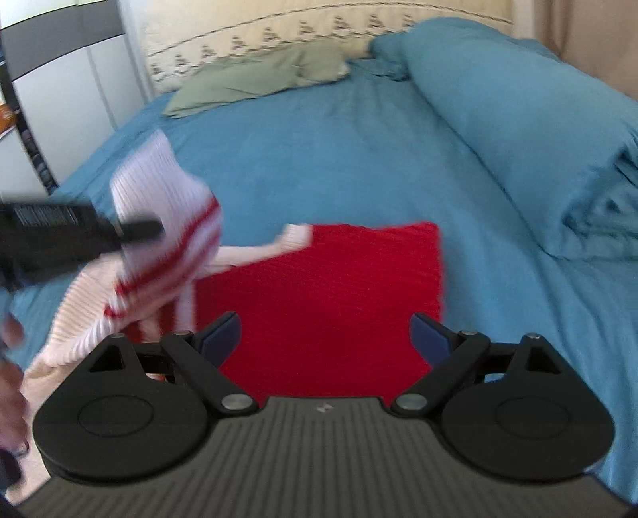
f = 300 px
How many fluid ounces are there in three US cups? Three US cups hold 24 US fluid ounces.
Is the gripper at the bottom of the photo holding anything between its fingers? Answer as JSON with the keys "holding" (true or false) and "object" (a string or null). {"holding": false, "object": null}
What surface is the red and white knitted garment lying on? A bed with blue bedding
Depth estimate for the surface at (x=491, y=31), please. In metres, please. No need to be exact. 0.56 m
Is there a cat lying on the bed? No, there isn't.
